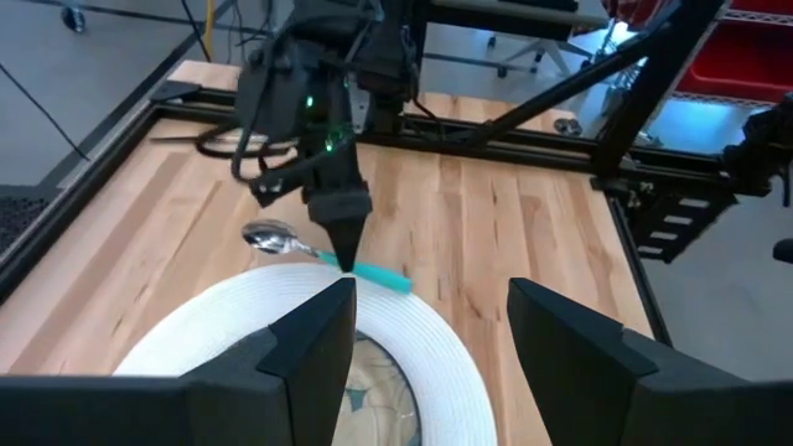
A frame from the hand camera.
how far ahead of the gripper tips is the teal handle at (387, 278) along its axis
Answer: 0.327m
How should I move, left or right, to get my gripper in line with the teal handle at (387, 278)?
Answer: left
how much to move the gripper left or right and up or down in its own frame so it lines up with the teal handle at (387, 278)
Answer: 0.026m left; 0.163m down
